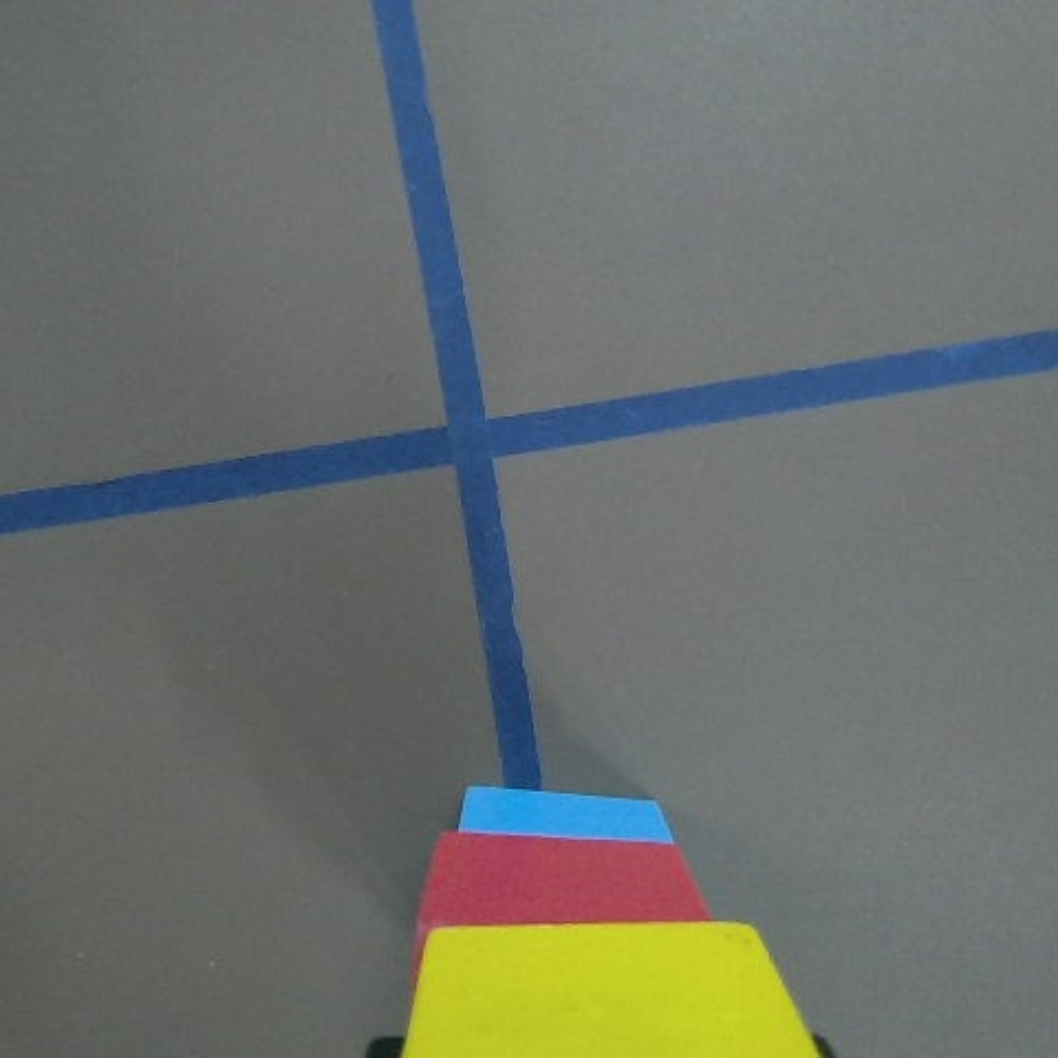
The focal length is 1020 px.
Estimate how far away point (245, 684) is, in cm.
26.5
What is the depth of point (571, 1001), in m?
0.141
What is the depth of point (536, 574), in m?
0.263
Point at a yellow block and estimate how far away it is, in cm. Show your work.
Pixel: (644, 990)
Endpoints: (417, 989), (783, 989)
Apparent span = 783 - 417 = 366 px
Physical span ≈ 5.1 cm
Distance from the camera = focal length × physical span / apparent span = 1020 × 5.1 / 366 = 14.2 cm
